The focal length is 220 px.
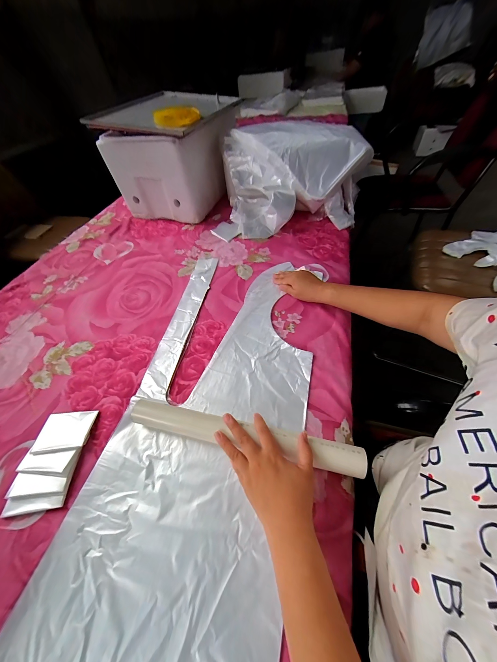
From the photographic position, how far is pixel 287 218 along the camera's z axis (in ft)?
2.16

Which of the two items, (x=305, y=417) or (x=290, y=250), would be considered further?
(x=290, y=250)

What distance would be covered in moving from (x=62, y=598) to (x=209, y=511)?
0.19m

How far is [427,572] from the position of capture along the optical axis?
182mm

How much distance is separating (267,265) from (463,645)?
61.4cm

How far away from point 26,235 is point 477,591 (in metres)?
1.80

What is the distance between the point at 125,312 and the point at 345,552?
1.957ft

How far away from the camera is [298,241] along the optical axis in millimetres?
668

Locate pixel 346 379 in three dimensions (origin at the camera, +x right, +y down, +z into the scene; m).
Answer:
(0.182, 0.090, 0.413)

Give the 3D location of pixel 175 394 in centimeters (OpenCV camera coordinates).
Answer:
(-13.7, 11.9, 41.3)

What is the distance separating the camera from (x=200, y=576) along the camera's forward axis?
0.27 metres

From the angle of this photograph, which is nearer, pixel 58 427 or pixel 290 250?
pixel 58 427

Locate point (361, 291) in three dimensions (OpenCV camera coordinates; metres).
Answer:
(0.222, -0.078, 0.435)

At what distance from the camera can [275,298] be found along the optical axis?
0.54 meters

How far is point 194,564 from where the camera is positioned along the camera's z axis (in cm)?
27.9

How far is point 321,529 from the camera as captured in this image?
11.29 inches

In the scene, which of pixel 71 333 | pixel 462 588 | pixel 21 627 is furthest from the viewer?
pixel 71 333

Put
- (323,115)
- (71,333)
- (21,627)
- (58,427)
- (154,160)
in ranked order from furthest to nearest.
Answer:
(323,115), (154,160), (71,333), (58,427), (21,627)

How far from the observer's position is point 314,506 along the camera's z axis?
304 mm

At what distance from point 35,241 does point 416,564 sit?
1720mm

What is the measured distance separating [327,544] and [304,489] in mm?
86

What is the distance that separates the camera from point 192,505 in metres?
0.31

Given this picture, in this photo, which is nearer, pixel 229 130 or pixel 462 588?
pixel 462 588
